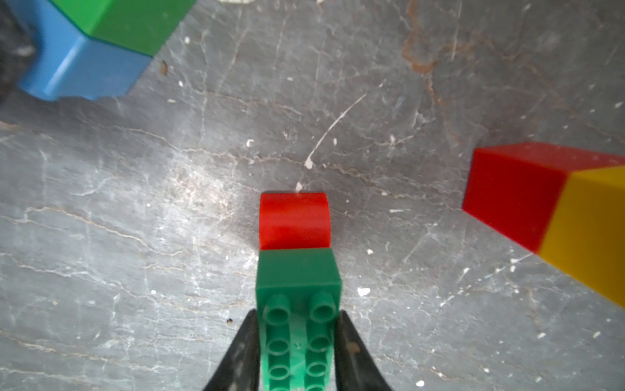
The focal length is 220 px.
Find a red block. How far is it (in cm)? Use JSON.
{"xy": [294, 225], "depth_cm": 9.9}
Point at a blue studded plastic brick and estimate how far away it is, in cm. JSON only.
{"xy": [79, 65], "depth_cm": 5.9}
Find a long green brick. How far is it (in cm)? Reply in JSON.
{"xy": [298, 279], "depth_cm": 8.4}
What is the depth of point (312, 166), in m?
0.103
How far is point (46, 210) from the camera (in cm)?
10.0
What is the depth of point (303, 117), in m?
0.095
